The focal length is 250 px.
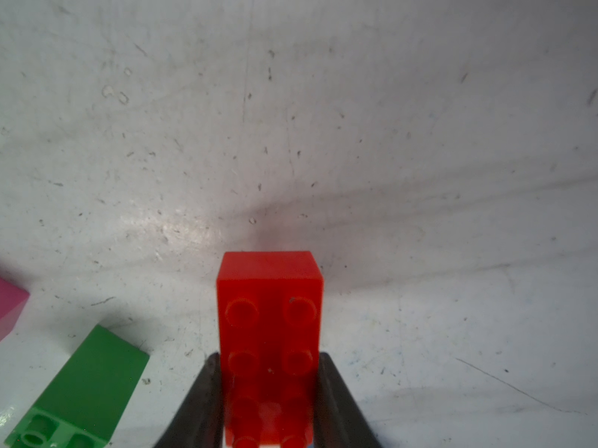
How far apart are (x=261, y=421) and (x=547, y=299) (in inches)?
5.49

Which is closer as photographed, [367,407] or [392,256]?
[392,256]

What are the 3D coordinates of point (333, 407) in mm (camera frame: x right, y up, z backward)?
(9, -47, -70)

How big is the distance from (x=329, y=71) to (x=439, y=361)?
0.471 feet

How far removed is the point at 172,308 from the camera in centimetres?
11.5

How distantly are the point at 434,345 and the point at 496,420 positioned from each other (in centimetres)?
7.7

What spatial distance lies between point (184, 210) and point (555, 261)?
0.526 feet

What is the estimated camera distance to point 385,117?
92 mm

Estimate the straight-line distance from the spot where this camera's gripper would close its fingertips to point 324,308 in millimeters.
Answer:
38

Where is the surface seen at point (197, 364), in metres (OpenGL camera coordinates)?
(-0.055, -0.071, -0.130)

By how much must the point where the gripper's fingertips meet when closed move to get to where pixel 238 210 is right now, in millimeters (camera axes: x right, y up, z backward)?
(-15, 56, -5)

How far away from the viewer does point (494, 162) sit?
0.102m

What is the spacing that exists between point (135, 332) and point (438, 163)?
0.154 metres

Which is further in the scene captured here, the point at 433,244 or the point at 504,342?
the point at 504,342

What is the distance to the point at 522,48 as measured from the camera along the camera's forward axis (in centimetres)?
8.9

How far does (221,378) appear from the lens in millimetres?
77

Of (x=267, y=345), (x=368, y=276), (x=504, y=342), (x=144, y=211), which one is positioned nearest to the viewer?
(x=267, y=345)

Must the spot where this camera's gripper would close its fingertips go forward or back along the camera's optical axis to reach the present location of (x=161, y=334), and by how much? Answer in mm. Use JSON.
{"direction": "forward", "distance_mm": 26}

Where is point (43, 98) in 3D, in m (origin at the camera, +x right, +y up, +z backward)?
(-0.089, 0.041, -0.077)

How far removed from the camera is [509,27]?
0.086 meters

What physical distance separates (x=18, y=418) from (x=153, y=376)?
0.101 metres

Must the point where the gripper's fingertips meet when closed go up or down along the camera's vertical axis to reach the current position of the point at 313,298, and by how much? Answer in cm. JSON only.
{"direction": "up", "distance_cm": 3.0}

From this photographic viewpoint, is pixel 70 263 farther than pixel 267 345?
Yes

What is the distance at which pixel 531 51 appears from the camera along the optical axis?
0.089 m

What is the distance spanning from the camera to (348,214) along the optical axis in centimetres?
10.5

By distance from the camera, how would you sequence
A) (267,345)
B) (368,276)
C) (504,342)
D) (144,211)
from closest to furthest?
(267,345) → (144,211) → (368,276) → (504,342)

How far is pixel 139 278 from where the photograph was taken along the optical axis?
10.7 cm
